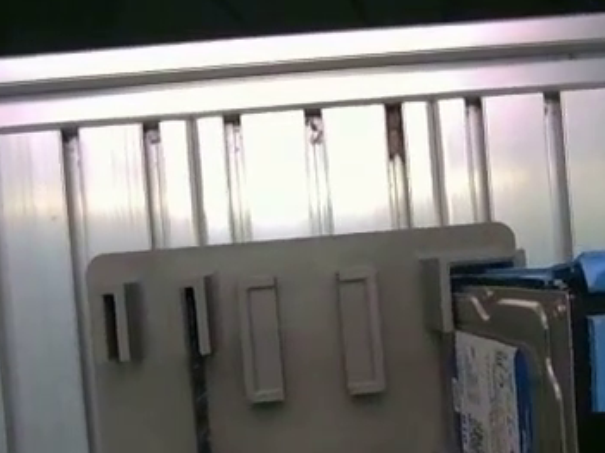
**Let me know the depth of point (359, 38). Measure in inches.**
roughly 13.5 in

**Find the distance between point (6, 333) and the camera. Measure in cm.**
roughly 33.3 cm

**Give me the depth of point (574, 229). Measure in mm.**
roughly 341 mm

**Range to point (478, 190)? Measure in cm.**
roughly 34.3 cm

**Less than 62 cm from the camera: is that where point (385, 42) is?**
yes

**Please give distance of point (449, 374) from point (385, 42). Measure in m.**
roughly 0.164 m

